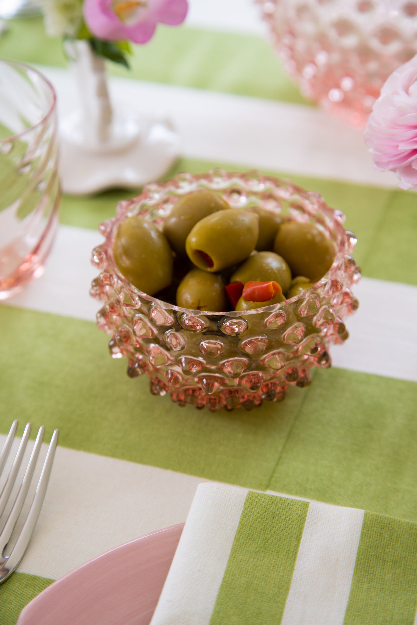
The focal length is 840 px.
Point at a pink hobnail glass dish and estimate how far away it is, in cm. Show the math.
Pixel: (227, 337)
Edge pixels: (107, 333), (359, 275)
Apparent size = √((359 - 107)² + (333 - 275)²) = 259 px
Real size ≈ 11.1 cm
Depth = focal length · real size / apparent size = 840 · 11.1 / 259 = 36.0 cm
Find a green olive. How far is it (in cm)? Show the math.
Pixel: (143, 255)
Edge pixels: (127, 217), (159, 290)
Apparent size = √((159 - 127)² + (290 - 217)²) = 80 px
Real size ≈ 3.5 cm
Depth = focal length · real size / apparent size = 840 · 3.5 / 80 = 36.8 cm
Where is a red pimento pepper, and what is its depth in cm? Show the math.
Pixel: (260, 291)
Edge pixels: (242, 293), (281, 289)
Apparent size = √((281 - 242)² + (293 - 289)²) = 39 px
Real size ≈ 1.7 cm
Depth = focal length · real size / apparent size = 840 · 1.7 / 39 = 36.6 cm
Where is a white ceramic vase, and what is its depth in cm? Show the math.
Pixel: (109, 134)
Edge pixels: (66, 42), (135, 188)
Apparent size = √((135 - 66)² + (188 - 42)²) = 161 px
Real size ≈ 9.9 cm
Depth = focal length · real size / apparent size = 840 · 9.9 / 161 = 51.7 cm
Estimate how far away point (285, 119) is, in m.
0.558
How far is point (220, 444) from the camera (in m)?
0.373
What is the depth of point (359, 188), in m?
0.503
